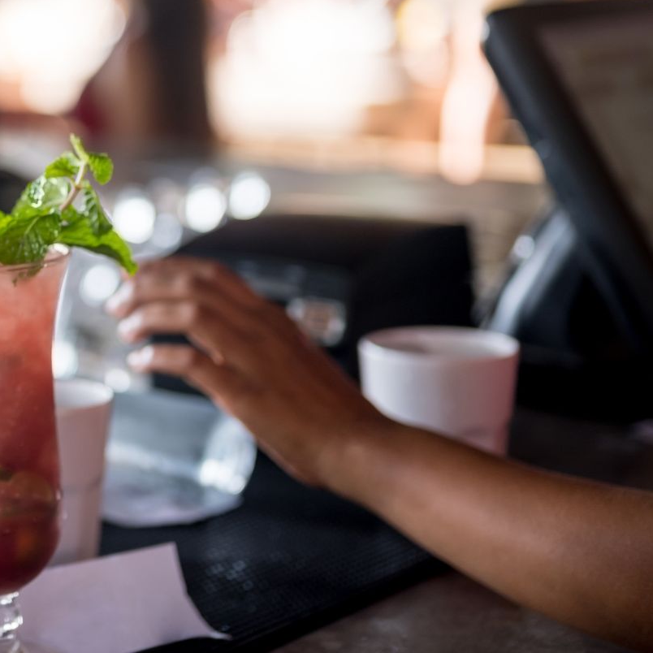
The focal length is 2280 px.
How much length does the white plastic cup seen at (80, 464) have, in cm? 9.4
